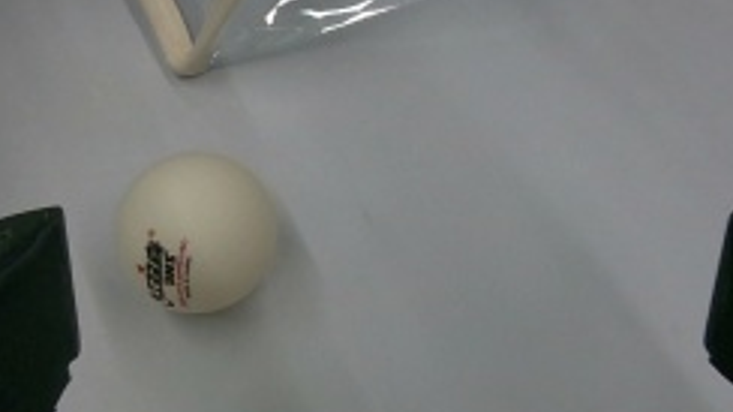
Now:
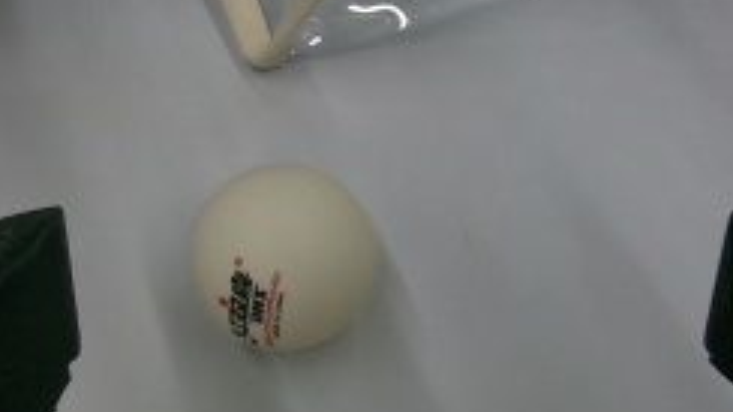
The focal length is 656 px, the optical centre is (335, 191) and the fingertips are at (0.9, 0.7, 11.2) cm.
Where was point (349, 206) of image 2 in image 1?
[255, 187]
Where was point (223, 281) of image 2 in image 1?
[140, 250]
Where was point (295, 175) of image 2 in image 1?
[206, 163]
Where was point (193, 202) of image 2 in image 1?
[121, 191]
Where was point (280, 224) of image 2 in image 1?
[188, 201]
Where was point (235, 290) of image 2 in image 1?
[150, 257]
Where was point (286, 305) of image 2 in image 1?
[194, 268]
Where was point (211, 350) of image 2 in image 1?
[139, 317]
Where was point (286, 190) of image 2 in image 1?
[198, 175]
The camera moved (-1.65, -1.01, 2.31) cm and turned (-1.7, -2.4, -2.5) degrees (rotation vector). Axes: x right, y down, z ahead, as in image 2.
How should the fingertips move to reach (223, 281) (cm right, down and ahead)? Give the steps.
Same point in image 1: (140, 250)
Lens distortion: small
With the camera's turn undone = (140, 250) rotated by (1.7, 2.4, 2.5) degrees = (168, 222)
Disparity in y = 222 - 281 = -59 px
Pixels from centre = 222 - 191 = 31 px
Depth = (focal length * move down - pixels from centre * move ahead) / disparity = (656 * (-1.01) - 31 * 2.31) / (-59) = (-662.56 - 71.61) / (-59) = -734.17 / (-59) = 12.4 cm
Right of the camera = (x - centre x) * depth / focal length = (223 - 335) * 12.4 / 656 = -2.1 cm
Down from the camera = (y - centre y) * depth / focal length = (281 - 191) * 12.4 / 656 = 1.7 cm
From the fingertips = (right, down, depth) - fingertips = (-2.1, 1.7, 12.4) - (0.9, 0.7, 11.2) = (-3.0, 1.0, 1.2) cm
Would the fingertips close on that exact spot? maybe
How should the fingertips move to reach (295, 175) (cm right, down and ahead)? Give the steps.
Same point in image 1: (206, 163)
Lens distortion: small
With the camera's turn undone = (206, 163) rotated by (1.7, 2.4, 2.5) degrees = (236, 139)
Disparity in x = 236 - 295 = -59 px
Pixels from centre = 236 - 335 = -99 px
Depth = (focal length * move right - pixels from centre * move ahead) / disparity = (656 * (-1.65) - (-99) * 2.31) / (-59) = (-1082.4 - (-228.69)) / (-59) = -853.71 / (-59) = 14.5 cm
Right of the camera = (x - centre x) * depth / focal length = (295 - 335) * 14.5 / 656 = -0.9 cm
Down from the camera = (y - centre y) * depth / focal length = (175 - 191) * 14.5 / 656 = -0.4 cm
From the fingertips = (right, down, depth) - fingertips = (-0.9, -0.4, 14.5) - (0.9, 0.7, 11.2) = (-1.8, -1.1, 3.3) cm
Would the fingertips close on that exact spot? no
